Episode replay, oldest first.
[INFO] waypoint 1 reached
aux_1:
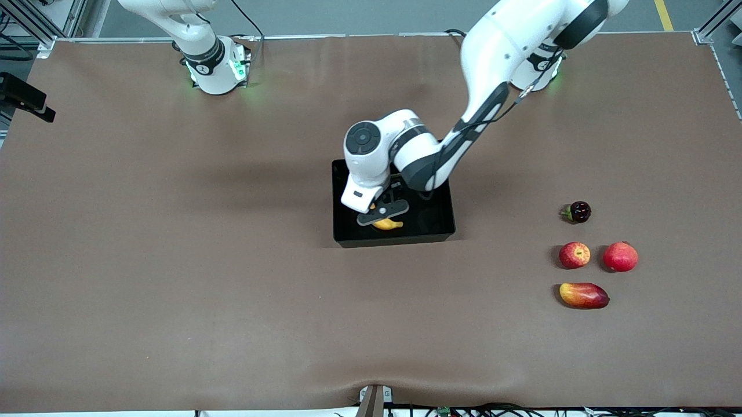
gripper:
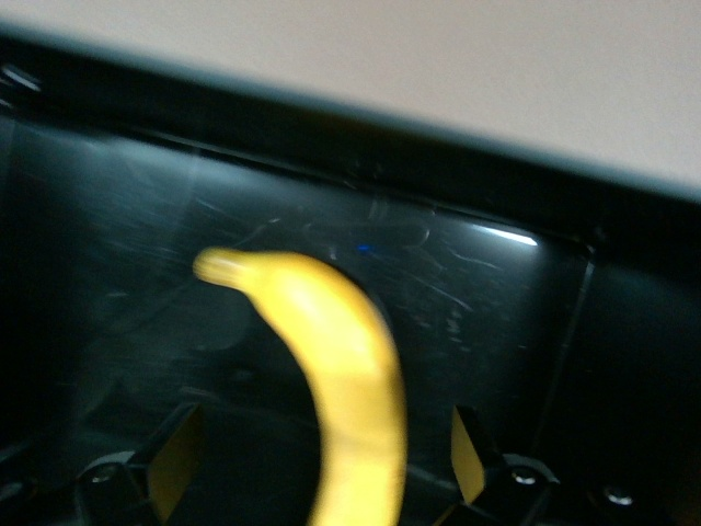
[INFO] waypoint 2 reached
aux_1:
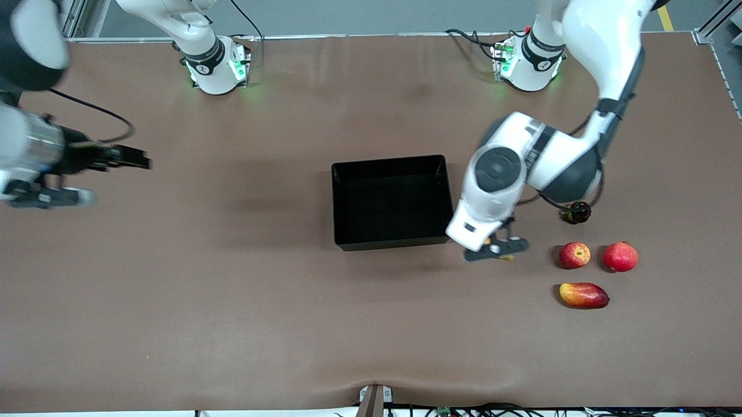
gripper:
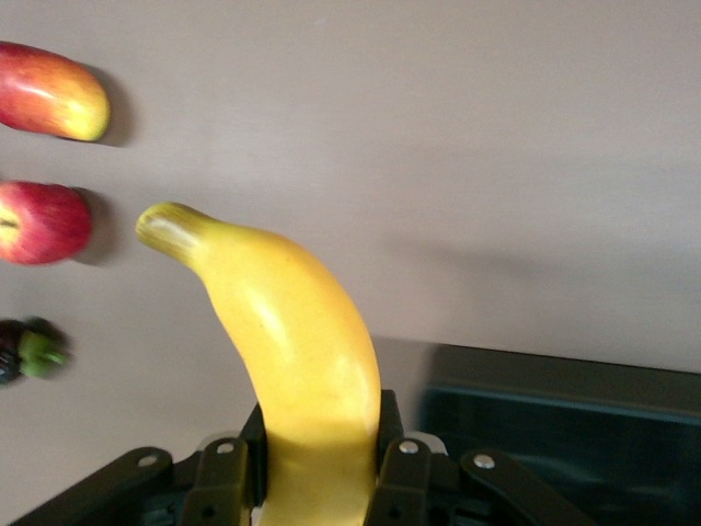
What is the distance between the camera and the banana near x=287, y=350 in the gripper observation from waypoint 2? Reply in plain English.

Roughly 4.7 in from the viewpoint.

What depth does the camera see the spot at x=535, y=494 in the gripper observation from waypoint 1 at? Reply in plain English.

The depth is 3.9 in.

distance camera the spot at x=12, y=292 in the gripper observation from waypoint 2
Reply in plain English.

16.2 in or so.

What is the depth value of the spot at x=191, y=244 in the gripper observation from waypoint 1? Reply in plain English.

The depth is 8.2 in.

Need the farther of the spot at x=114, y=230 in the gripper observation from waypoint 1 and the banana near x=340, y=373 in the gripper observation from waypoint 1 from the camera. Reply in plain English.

Looks like the spot at x=114, y=230 in the gripper observation from waypoint 1.

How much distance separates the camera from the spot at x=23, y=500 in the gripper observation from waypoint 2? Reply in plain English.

Close to 17.7 in.

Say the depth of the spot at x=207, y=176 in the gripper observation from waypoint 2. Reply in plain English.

14.1 in from the camera.

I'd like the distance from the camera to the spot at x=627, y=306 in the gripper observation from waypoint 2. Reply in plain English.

I'd say 12.3 in.

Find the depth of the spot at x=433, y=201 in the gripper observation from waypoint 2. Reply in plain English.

Maybe 12.9 in.

